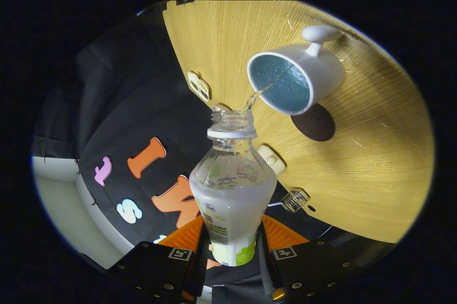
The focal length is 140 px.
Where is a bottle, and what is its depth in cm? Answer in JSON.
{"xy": [233, 198], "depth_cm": 7.5}
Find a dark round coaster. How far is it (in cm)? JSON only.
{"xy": [313, 122], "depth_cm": 21.6}
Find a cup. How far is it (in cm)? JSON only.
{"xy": [297, 73], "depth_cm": 14.9}
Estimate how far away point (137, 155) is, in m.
0.687
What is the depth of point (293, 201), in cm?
46.4
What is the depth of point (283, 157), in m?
0.419
